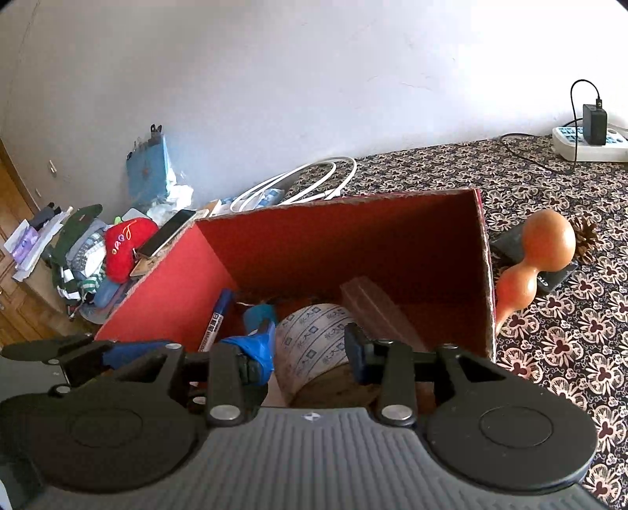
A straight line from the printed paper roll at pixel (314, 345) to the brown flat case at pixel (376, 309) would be 76 mm long.
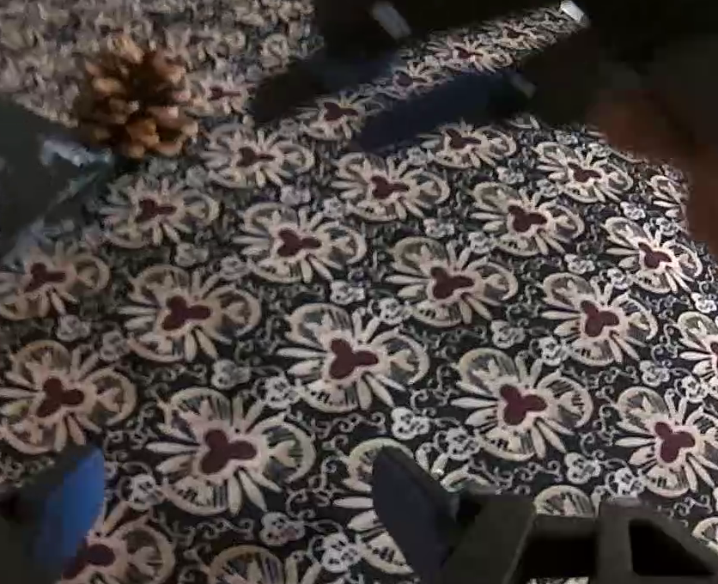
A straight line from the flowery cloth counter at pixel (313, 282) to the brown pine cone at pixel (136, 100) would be 93 mm long.
